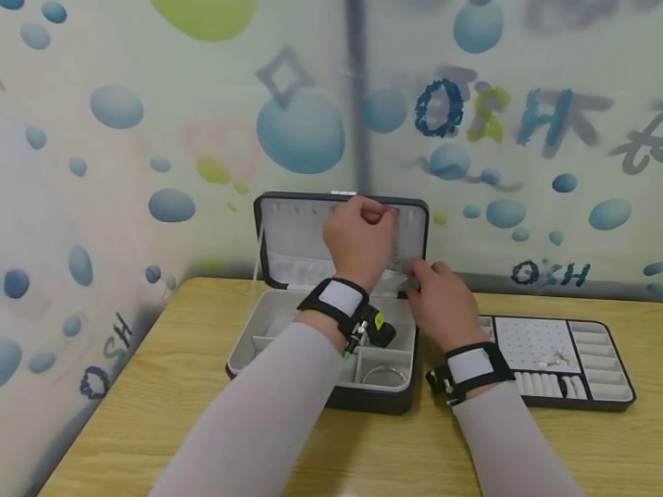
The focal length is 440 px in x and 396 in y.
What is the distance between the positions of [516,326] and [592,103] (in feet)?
1.144

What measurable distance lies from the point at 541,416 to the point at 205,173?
0.593 meters

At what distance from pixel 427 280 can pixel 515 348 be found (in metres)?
0.175

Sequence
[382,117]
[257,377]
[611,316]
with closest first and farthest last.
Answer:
[257,377] → [382,117] → [611,316]

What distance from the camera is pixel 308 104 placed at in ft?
1.870

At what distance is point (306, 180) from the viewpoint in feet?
2.130

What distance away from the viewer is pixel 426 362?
0.619 m

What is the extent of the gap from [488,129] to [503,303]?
0.304 metres

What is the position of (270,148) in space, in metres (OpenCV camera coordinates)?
(-0.082, -0.153, 0.619)

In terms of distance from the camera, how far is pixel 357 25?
1.633ft

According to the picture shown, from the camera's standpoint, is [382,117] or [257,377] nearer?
[257,377]

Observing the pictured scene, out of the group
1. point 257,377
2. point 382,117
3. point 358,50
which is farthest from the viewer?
point 382,117

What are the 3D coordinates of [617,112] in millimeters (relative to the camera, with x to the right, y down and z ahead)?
(357, -189, 518)

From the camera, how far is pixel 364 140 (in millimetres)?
597

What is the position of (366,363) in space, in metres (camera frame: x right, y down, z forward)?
(0.050, 0.182, 0.619)

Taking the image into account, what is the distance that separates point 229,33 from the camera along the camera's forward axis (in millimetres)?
528

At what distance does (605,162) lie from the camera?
56.7 cm

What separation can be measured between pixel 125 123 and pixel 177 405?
0.415 meters

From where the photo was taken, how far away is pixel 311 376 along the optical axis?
0.422 m

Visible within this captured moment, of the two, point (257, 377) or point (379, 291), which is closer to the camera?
point (257, 377)

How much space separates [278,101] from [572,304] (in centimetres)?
54.8

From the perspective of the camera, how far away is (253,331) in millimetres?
642
